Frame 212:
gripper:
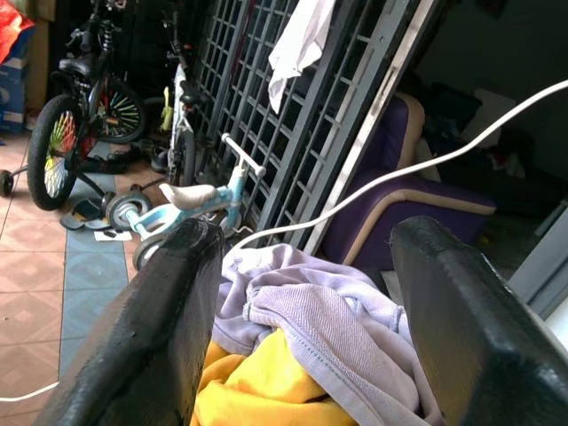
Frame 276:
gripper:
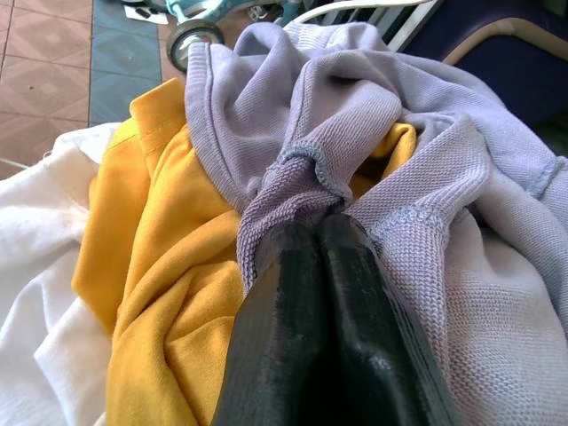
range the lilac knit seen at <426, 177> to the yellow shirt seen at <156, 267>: 8 cm.
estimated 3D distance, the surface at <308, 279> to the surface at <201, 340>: 4 cm.
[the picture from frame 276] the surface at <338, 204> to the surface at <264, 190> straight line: 2 cm.
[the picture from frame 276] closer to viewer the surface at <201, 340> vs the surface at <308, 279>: The surface at <308, 279>.
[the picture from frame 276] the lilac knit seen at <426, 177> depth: 10 cm.
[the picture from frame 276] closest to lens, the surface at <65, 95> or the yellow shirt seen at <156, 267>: The yellow shirt seen at <156, 267>.
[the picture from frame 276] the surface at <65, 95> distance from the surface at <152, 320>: 100 cm.
